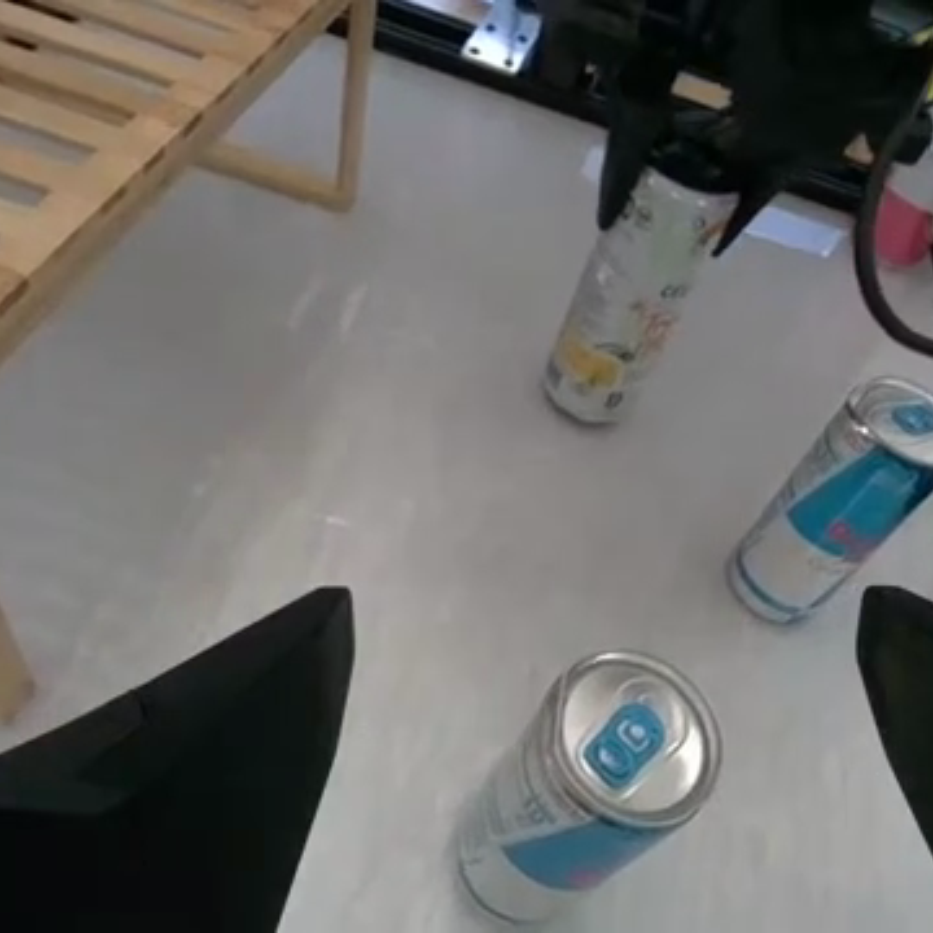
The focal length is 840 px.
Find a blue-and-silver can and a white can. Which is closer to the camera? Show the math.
Blue-and-silver can: pixel (890, 449), depth ≈ 33.9 cm
White can: pixel (654, 247), depth ≈ 39.0 cm
Depths: 33.9 < 39.0
Answer: blue-and-silver can
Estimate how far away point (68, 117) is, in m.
0.28
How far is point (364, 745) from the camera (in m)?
0.35
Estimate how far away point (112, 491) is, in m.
0.39
